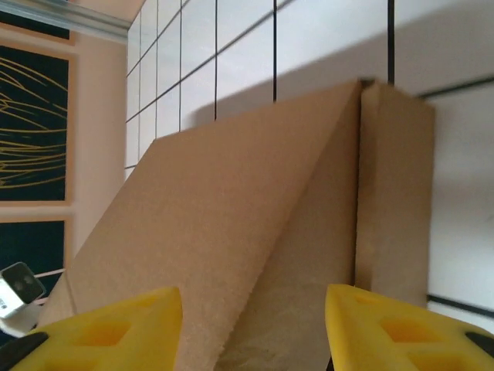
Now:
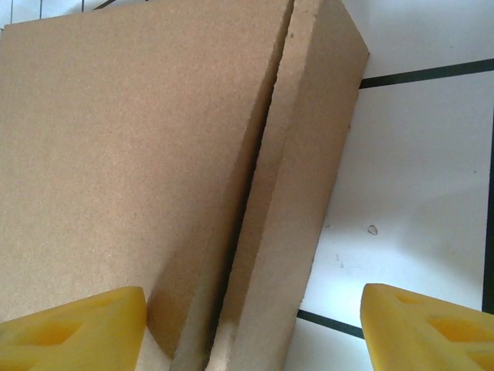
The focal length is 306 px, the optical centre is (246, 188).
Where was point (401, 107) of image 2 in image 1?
out of view
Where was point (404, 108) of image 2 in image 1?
out of view
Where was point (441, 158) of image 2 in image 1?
out of view
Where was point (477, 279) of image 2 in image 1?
out of view
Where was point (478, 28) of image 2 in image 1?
out of view
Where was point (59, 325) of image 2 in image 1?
on the gripper
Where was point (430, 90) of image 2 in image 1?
out of view
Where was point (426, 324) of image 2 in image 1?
on the gripper
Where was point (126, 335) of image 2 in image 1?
on the gripper
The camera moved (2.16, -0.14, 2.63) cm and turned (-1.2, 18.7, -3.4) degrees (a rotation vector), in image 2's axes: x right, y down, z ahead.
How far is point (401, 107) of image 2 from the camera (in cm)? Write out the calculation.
In image 1: out of view, so can't triangulate
Estimated depth ≈ 11.5 cm
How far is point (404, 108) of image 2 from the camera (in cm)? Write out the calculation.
In image 1: out of view, so can't triangulate
Estimated depth ≈ 11.4 cm
